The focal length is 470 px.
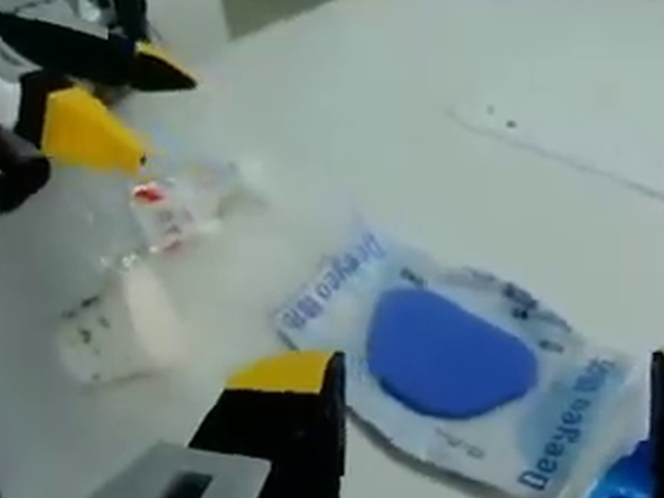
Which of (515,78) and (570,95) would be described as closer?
(570,95)

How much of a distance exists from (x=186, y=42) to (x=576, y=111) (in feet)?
6.274

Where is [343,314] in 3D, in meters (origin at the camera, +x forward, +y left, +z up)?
(0.317, -0.006, -0.044)

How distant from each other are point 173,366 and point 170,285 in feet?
0.257

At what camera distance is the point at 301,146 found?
0.477 meters

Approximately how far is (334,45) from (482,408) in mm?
574

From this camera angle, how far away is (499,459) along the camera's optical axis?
216 millimetres

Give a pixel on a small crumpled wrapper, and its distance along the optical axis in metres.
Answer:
(175,214), 0.379 metres

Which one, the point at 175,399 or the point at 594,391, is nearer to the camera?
the point at 594,391

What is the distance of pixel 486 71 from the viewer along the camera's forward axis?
0.517 metres

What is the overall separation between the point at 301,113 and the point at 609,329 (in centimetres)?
40.0

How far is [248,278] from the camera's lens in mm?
367

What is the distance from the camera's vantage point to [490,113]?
0.454 metres

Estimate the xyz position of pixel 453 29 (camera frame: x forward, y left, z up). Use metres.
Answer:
(0.630, -0.173, 0.331)

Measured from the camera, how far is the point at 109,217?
0.460 meters

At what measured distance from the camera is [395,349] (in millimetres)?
282

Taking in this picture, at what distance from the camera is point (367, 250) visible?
13.22 inches

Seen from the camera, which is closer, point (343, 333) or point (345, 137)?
point (343, 333)
